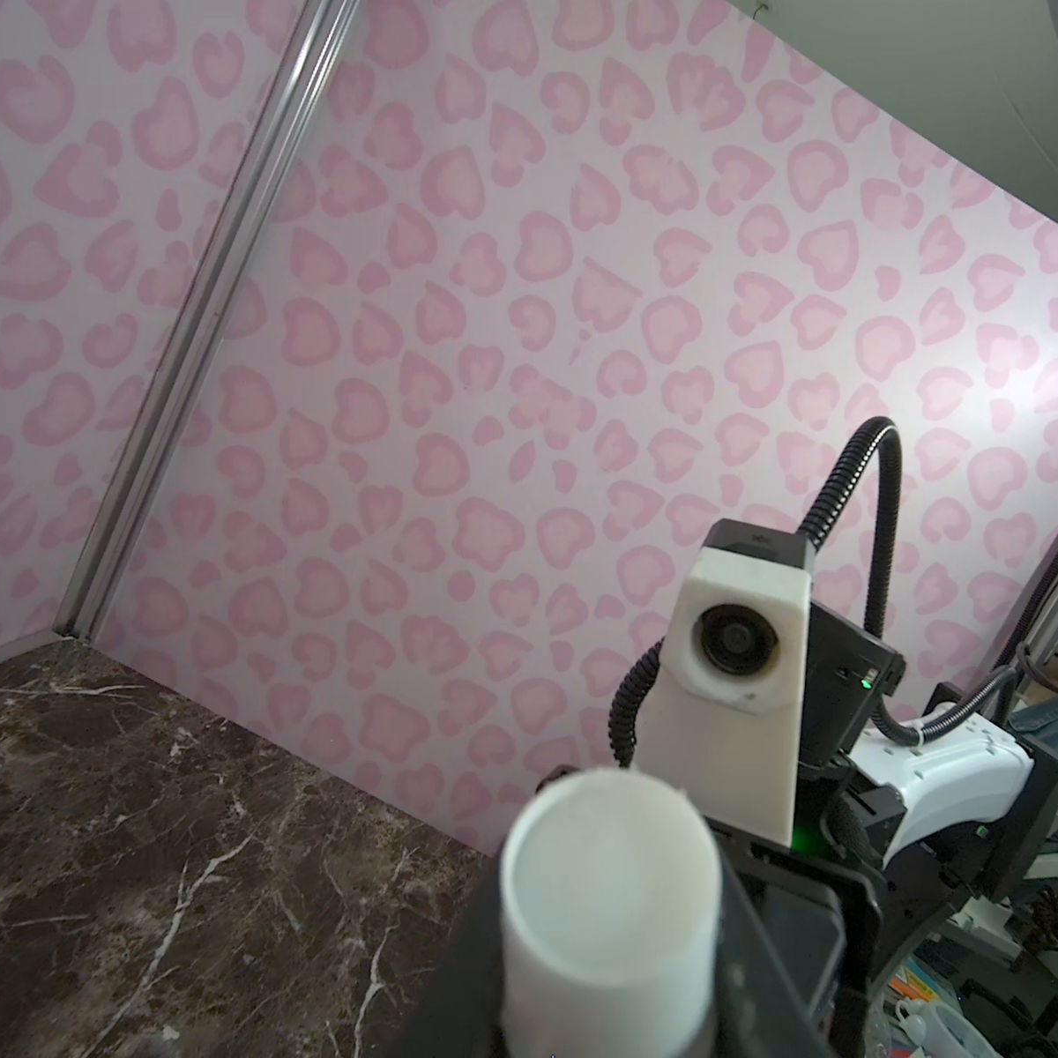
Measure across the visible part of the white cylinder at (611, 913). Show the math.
Actual span ≈ 2.3 cm
Edges: (502, 913), (718, 913)
Span in the image = 718 - 502 = 216 px
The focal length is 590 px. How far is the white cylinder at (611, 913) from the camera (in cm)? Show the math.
Distance = focal length × actual span / span in the image = 590 × 2.3 / 216 = 6.3 cm
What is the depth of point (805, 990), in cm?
6.3
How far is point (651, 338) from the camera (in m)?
0.699
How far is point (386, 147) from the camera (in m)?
0.656
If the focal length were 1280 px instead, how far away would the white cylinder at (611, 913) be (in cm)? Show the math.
Distance = focal length × actual span / span in the image = 1280 × 2.3 / 216 = 13.6 cm
